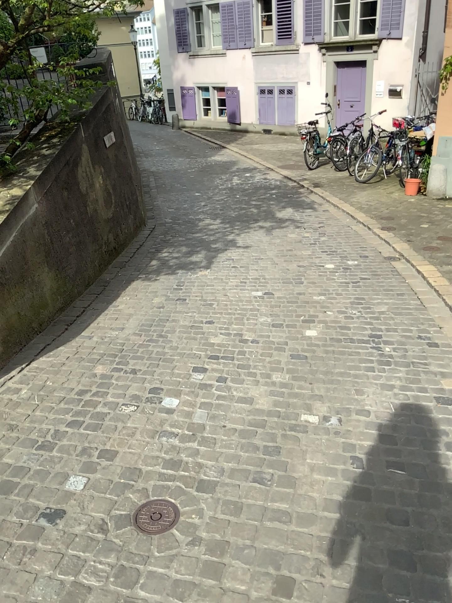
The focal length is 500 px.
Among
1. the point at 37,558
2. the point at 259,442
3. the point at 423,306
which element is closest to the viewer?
the point at 37,558

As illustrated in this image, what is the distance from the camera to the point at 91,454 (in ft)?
7.71

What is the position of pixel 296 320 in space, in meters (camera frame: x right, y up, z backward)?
(0.55, -0.20, -3.86)

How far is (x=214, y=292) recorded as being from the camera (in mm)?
4477

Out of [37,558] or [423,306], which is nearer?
[37,558]

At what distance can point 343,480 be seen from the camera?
218cm

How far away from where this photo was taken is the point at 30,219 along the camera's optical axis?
3.62 meters

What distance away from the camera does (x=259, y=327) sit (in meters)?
3.74

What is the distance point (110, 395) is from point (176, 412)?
1.38ft

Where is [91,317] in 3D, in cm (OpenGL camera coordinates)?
(-105, -18, -393)

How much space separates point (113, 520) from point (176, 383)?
3.49ft

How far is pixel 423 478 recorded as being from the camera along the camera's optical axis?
2.19 meters

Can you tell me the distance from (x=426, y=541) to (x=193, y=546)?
2.86 ft

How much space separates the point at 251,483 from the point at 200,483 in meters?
0.23

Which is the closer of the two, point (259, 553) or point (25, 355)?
point (259, 553)

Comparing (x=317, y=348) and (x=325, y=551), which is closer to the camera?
(x=325, y=551)

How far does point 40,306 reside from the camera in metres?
3.66

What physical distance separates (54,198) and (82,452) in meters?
2.46

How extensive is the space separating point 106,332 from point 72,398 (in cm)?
92

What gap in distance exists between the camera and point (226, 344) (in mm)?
3479

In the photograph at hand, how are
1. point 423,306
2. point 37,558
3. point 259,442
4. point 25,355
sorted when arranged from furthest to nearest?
point 423,306 → point 25,355 → point 259,442 → point 37,558

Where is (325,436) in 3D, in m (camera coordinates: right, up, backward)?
(0.50, -0.70, -2.49)

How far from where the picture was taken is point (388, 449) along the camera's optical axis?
2.38m
